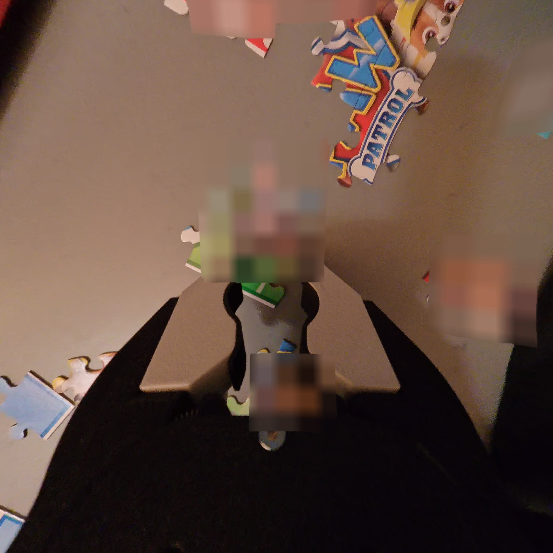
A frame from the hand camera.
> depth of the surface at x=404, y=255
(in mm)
approximately 162mm
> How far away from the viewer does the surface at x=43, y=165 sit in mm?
approximately 146mm
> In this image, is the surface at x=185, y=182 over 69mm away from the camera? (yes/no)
yes
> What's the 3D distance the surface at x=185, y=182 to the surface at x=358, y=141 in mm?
approximately 118mm
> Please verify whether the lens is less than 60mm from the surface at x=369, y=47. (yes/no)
no
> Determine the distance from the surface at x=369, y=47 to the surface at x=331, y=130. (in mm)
approximately 56mm
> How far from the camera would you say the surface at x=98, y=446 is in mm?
approximately 51mm
